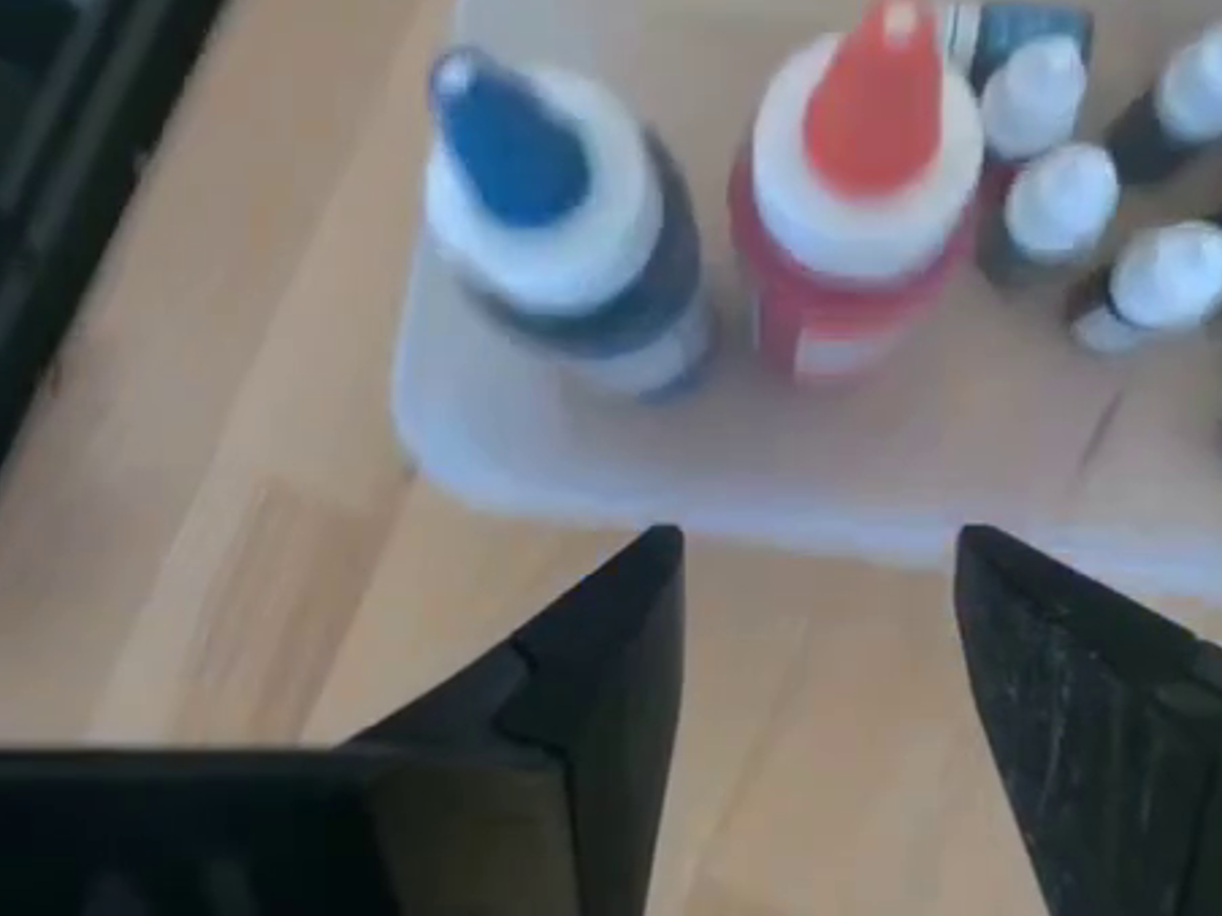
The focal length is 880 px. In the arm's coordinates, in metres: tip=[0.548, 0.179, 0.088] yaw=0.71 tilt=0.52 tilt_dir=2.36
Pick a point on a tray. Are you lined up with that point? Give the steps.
Tray: pixel (998, 475)
Where the gripper would land: (789, 580)
Gap right in the picture ≈ 0.046 m
Gap up in the picture ≈ 0.023 m
Picture right, in the arm's axes = (cos(yaw), sin(yaw)) = (cos(0.71), sin(0.71)) = (0.758, 0.652)
Picture up, in the arm's axes = (-sin(yaw), cos(yaw)) = (-0.652, 0.758)
Move = gap right × picture right + gap up × picture up = 0.046 × (0.758, 0.652) + 0.023 × (-0.652, 0.758) = (0.020, 0.047) m
Goal = tip + move = (0.548, 0.179) + (0.020, 0.047) = (0.568, 0.226) m
Length of the move = √(0.020² + 0.047²) = 0.051 m
Lined up (within 0.02 m)? 0.051 ≥ 0.02, so no
